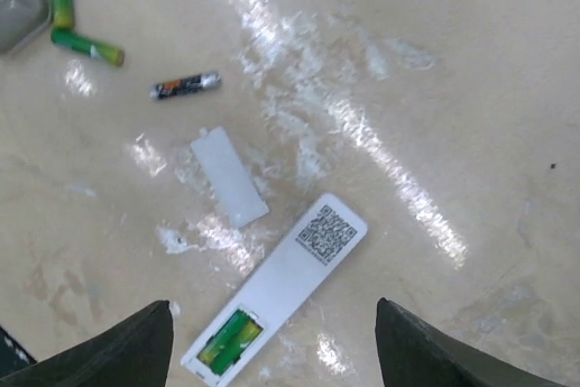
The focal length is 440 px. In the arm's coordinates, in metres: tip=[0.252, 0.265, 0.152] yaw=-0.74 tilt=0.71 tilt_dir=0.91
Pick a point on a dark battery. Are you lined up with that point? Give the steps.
Dark battery: at (209, 80)
Where the gripper would land if lowered straight down: (288, 250)
Gap right in the picture ≈ -0.048 m
Gap up in the picture ≈ 0.101 m
Picture right, in the arm's axes = (cos(yaw), sin(yaw)) = (cos(-0.74), sin(-0.74)) = (0.738, -0.674)
Picture up, in the arm's axes = (-sin(yaw), cos(yaw)) = (0.674, 0.738)
Move = gap right × picture right + gap up × picture up = -0.048 × (0.738, -0.674) + 0.101 × (0.674, 0.738) = (0.033, 0.107) m
Goal = tip + move = (0.252, 0.265) + (0.033, 0.107) = (0.285, 0.372) m
Distance to move = √(0.033² + 0.107²) = 0.112 m
Lined up (within 0.02 m)? 0.112 ≥ 0.02, so no
